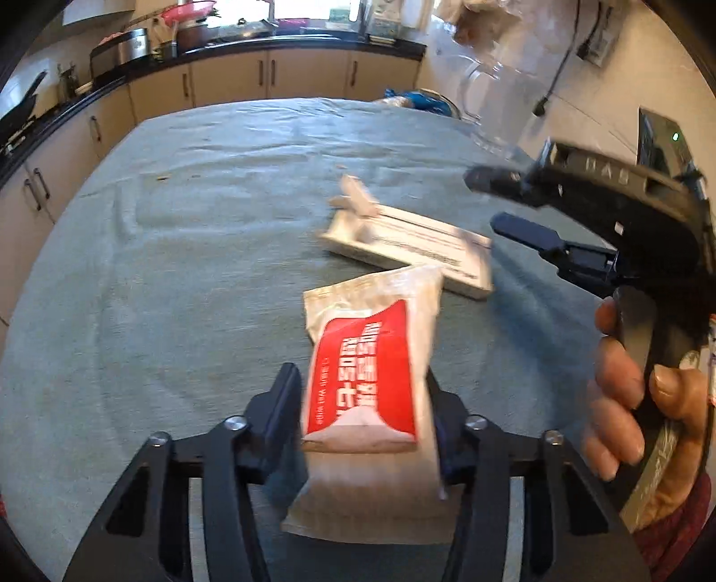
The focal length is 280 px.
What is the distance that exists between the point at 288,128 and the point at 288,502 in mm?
353

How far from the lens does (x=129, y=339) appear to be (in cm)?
11.7

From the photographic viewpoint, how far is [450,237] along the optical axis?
0.181 m

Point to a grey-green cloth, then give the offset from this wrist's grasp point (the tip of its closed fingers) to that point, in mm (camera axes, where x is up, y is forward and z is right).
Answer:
(201, 268), offset (53, 21, -96)

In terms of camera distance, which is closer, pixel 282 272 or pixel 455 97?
pixel 282 272

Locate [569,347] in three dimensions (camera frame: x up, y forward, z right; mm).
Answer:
(-38, 163, 166)

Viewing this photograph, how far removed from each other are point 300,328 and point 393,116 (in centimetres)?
37.6

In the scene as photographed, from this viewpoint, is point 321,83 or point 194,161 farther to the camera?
point 321,83

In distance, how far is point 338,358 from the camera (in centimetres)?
10.5

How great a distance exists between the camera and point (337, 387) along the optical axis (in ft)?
0.309

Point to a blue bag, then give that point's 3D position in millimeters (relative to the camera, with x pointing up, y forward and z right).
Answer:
(420, 100), at (592, 654, 194)

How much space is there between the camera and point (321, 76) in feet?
3.116

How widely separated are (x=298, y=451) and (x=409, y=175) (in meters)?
0.250

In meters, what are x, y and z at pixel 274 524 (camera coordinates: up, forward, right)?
(-0.098, 0.085, -0.036)

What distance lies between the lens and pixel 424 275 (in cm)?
13.5

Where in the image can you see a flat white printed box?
[402,246]

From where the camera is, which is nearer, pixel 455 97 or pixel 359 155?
pixel 359 155

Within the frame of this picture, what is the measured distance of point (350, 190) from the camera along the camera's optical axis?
16.4cm

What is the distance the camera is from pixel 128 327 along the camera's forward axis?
0.120 metres

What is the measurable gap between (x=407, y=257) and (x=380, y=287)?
39mm
